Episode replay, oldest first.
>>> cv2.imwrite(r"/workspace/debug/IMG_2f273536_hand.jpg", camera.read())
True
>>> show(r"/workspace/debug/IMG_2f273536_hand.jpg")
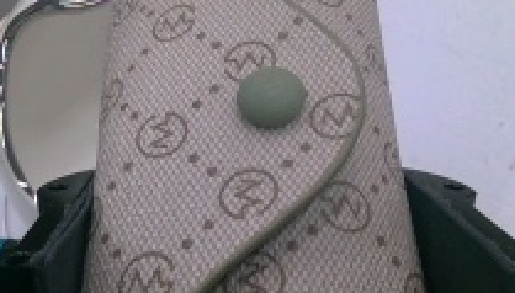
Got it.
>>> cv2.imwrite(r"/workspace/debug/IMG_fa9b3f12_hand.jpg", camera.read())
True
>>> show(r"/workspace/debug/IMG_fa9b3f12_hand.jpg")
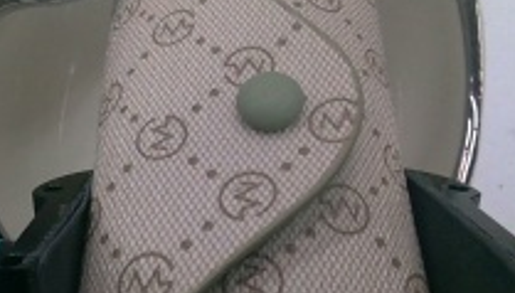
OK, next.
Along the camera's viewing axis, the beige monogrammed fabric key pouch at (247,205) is 7 cm out.
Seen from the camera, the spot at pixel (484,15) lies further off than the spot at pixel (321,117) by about 16 cm.
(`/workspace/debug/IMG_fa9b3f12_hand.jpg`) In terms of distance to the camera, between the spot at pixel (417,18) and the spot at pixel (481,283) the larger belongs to the spot at pixel (417,18).
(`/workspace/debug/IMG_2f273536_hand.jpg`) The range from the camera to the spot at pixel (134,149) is 8 cm.
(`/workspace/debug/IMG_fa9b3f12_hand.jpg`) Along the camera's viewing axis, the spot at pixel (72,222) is 7 cm out.
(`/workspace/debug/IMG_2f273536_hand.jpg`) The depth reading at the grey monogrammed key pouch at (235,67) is 8 cm.
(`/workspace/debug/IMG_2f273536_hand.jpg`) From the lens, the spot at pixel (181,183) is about 7 cm away.
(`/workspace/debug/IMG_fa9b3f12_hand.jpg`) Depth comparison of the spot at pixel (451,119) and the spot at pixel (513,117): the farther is the spot at pixel (513,117).
